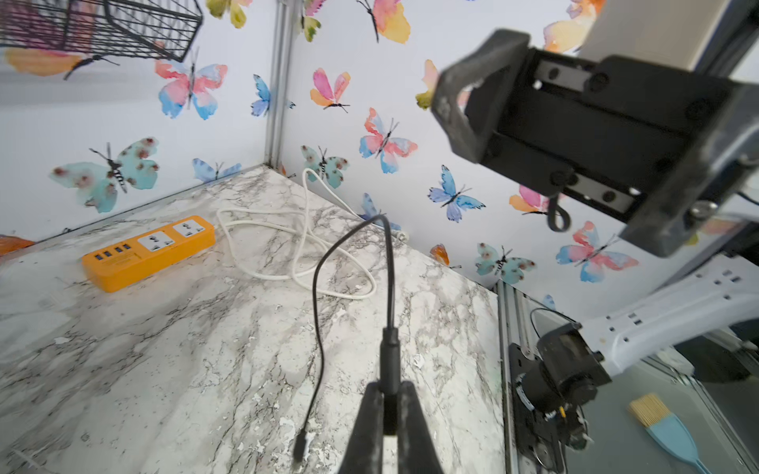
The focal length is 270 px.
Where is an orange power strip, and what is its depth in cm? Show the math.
Position in the image: (125, 262)
Edge pixels: (143, 234), (157, 271)
Size in pixels = √((157 − 143)² + (271 − 234)²) = 40 px
True size ≈ 5.8 cm
Distance from the camera = focal length × true size / size in pixels = 270 × 5.8 / 40 = 39.1 cm
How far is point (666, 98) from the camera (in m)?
0.112
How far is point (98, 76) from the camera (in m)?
0.376
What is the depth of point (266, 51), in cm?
61.4
